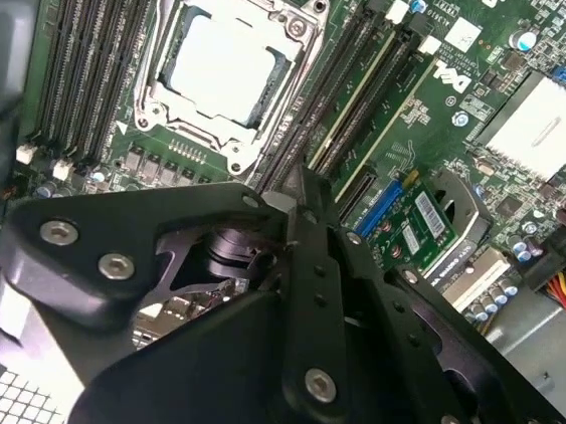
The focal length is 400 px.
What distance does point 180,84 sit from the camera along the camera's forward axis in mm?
199

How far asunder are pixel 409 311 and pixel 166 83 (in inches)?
6.47

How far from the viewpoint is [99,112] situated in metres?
0.214

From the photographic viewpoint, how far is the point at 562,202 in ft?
0.763

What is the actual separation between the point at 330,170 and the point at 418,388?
6.47 inches

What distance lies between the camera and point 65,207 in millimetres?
78

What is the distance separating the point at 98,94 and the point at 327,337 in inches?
7.48

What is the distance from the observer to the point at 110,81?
20.2 cm

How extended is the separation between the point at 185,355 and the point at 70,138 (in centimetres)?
19.6

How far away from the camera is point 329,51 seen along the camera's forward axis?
0.635 ft

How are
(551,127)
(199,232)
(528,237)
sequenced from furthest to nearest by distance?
(528,237), (551,127), (199,232)

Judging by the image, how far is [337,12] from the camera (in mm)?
185

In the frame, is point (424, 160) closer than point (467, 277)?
Yes

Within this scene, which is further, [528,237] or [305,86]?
[528,237]

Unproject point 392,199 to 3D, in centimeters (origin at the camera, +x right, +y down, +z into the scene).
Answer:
(6.2, -0.7, 22.6)

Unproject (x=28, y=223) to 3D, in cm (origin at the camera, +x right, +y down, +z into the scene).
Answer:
(-4.5, 0.2, 7.0)

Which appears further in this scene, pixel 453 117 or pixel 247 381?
pixel 453 117

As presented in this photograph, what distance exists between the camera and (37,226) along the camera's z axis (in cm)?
7.1

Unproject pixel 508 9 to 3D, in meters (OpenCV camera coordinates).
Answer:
(0.104, -0.093, 0.182)

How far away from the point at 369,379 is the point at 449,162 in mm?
176

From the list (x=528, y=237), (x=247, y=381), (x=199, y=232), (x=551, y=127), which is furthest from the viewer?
(x=528, y=237)

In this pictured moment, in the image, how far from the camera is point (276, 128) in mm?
214
